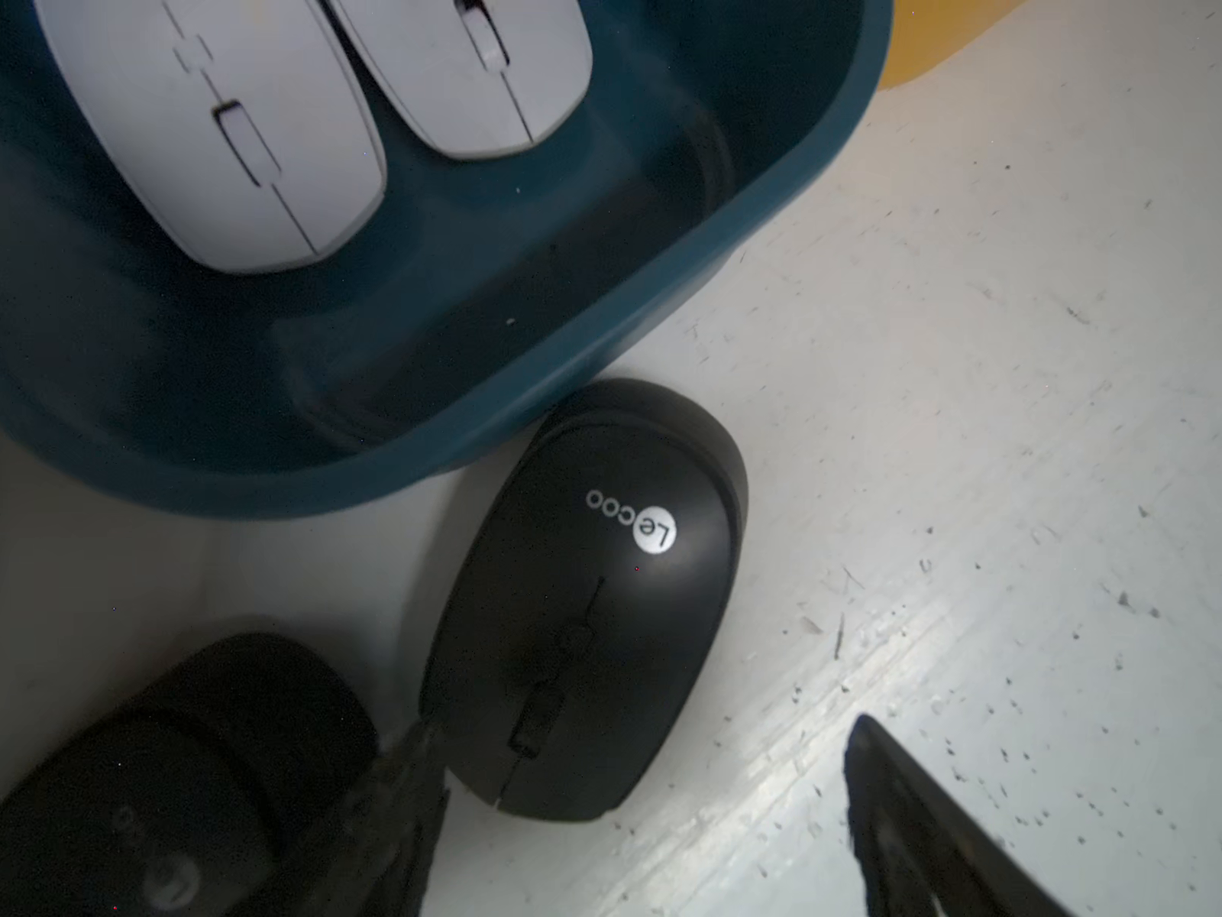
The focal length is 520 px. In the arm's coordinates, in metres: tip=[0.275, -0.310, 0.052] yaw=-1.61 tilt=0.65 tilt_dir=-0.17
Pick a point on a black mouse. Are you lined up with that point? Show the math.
Black mouse: at (587, 604)
Where the gripper would land if lowered straight down: (634, 710)
Gap right in the image ≈ -0.011 m
Gap up in the image ≈ 0.022 m
Image right, in the arm's axes = (cos(yaw), sin(yaw)) = (cos(-1.61), sin(-1.61)) = (-0.039, -0.999)
Image up, in the arm's axes = (-sin(yaw), cos(yaw)) = (0.999, -0.039)
Move = gap right × image right + gap up × image up = -0.011 × (-0.039, -0.999) + 0.022 × (0.999, -0.039) = (0.022, 0.010) m
New position = tip + move = (0.275, -0.310) + (0.022, 0.010) = (0.297, -0.300) m
Length of the move = √(0.022² + 0.010²) = 0.024 m
Lined up (within 0.02 m)? 0.024 ≥ 0.02, so no
